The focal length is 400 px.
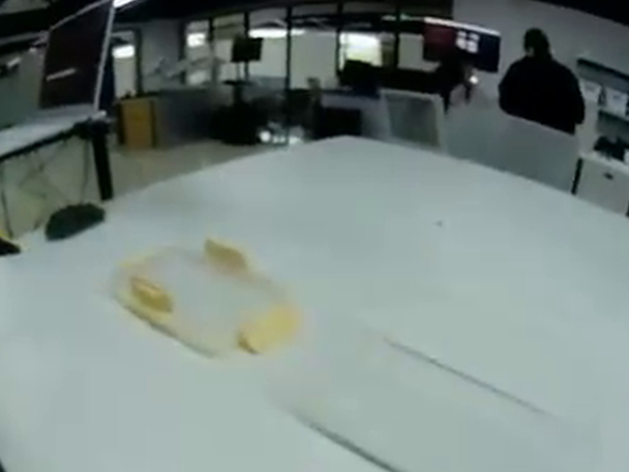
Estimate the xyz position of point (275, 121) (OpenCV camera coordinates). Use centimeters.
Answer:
(-46.2, -143.8, 480.6)

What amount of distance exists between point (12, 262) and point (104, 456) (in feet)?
1.25

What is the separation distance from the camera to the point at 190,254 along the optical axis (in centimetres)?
44.3

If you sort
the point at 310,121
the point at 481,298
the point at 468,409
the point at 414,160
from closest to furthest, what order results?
the point at 468,409 < the point at 481,298 < the point at 414,160 < the point at 310,121

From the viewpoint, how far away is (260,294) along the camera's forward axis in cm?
37.2

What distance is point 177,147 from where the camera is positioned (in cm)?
475.0

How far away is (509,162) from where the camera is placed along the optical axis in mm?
1540

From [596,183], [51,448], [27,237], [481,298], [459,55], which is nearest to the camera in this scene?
[51,448]

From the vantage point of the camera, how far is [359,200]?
0.66 m

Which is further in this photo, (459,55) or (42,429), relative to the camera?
(459,55)

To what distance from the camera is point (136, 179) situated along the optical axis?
3492 millimetres

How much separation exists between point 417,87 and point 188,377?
4.70 m

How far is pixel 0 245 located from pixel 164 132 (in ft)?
16.05

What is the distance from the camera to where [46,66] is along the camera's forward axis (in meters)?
0.75

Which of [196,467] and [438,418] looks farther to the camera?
[438,418]

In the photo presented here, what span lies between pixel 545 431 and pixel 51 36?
1.14 meters

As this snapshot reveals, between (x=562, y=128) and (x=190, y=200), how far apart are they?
8.519ft

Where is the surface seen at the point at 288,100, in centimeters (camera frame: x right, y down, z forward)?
(-29.5, -169.4, 475.3)

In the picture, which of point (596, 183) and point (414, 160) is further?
point (596, 183)

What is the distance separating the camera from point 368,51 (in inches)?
177.76

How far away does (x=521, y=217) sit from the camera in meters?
0.68

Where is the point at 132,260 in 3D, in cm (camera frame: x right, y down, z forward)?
(-21.3, 2.3, 43.4)

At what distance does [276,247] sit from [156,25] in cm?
562.2
